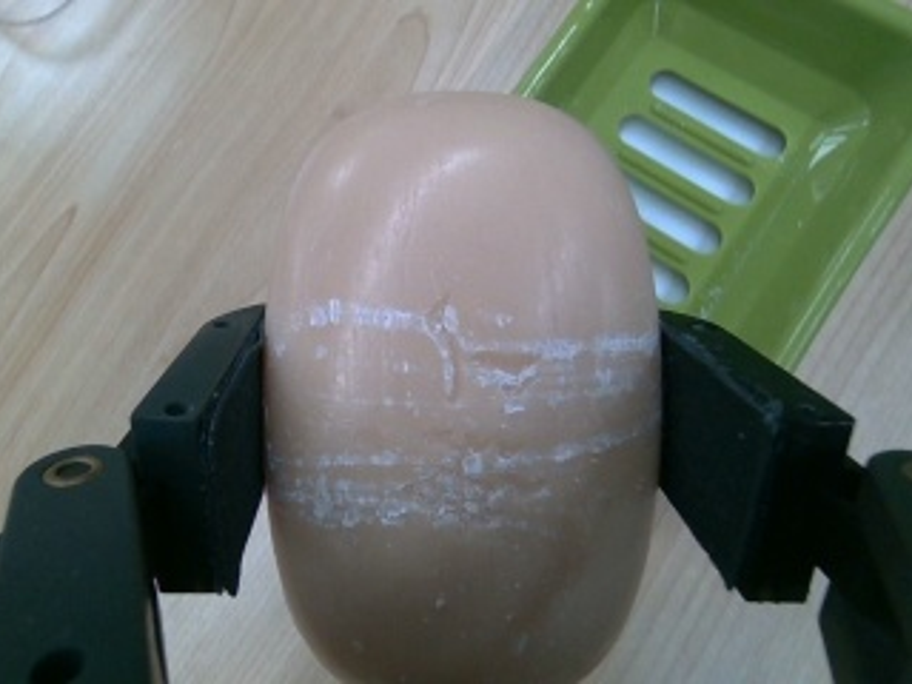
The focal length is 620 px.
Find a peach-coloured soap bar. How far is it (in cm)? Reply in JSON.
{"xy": [463, 391], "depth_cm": 7.0}
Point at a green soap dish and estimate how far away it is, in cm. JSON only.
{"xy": [768, 106], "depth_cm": 17.6}
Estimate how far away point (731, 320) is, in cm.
16.5
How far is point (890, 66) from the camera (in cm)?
15.6
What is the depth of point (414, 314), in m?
0.071
